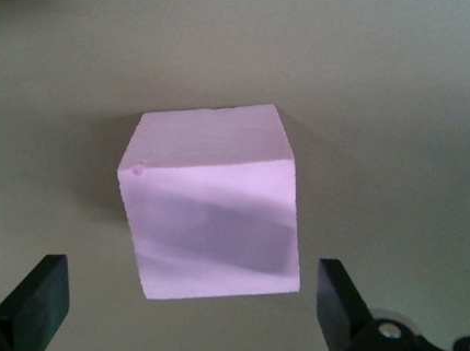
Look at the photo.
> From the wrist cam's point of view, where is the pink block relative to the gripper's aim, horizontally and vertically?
0.7cm to the right, then 3.4cm up.
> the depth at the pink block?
Approximately 15.0cm.
